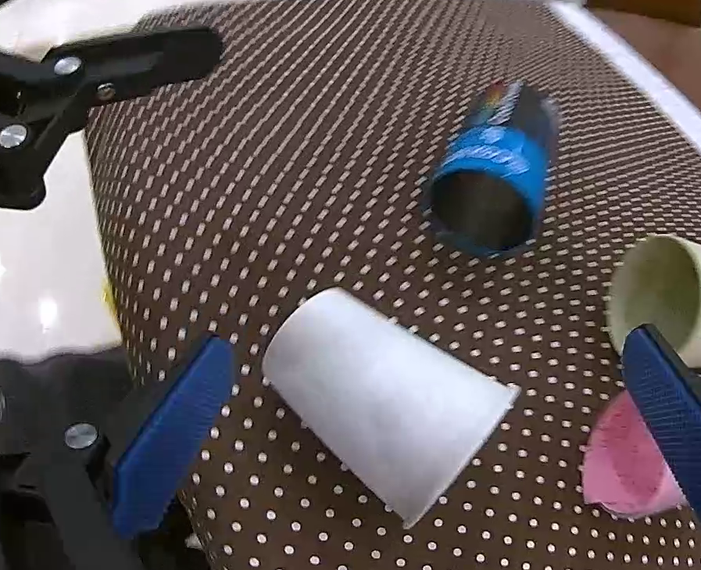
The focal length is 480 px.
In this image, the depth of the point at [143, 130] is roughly 30cm.
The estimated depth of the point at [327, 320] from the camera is 19cm.
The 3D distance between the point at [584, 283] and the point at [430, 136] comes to 15cm.
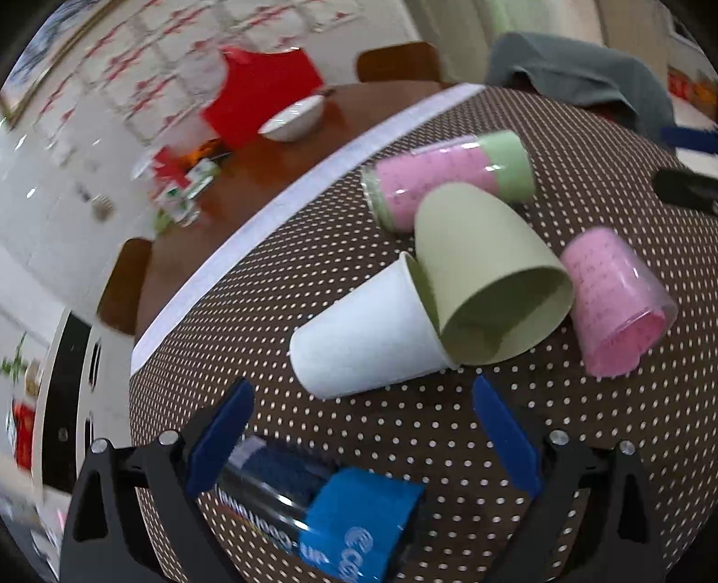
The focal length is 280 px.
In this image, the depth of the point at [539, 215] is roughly 20cm.
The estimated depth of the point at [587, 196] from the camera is 18cm.
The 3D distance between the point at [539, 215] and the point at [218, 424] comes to 26cm.
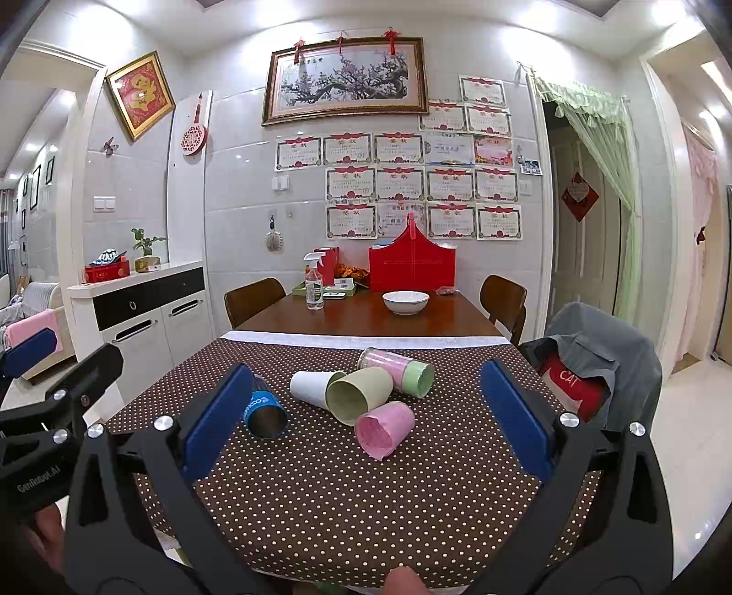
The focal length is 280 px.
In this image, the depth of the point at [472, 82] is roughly 128cm.
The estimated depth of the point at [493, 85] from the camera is 126cm.
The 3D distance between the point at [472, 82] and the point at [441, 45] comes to 33cm.
